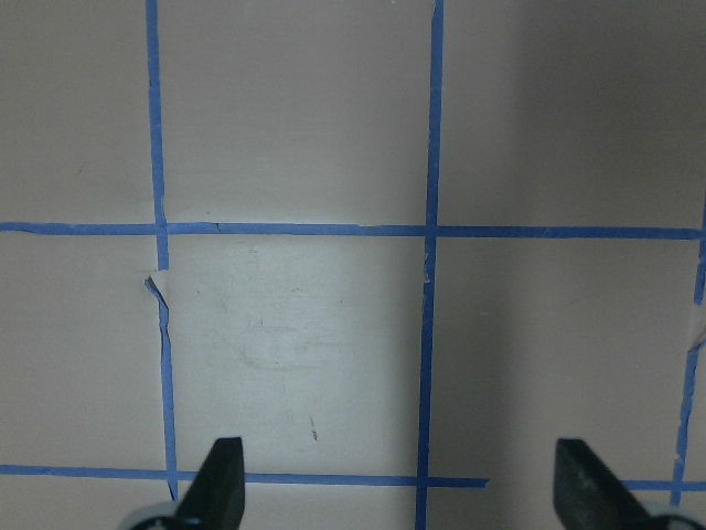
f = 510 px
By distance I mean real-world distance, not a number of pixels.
[request] How far would I have to move to get from the spot at pixel (x=269, y=269) to the spot at pixel (x=179, y=150) in a straight line? Round it.
[reply] Close to 13 cm.
[request] What's the camera depth reading for the spot at pixel (x=179, y=150)? Round it.
[reply] Looks like 45 cm.
[request] how far is the spot at pixel (x=239, y=71) from the spot at pixel (x=178, y=339) in real life
Round it.
[reply] About 25 cm apart.
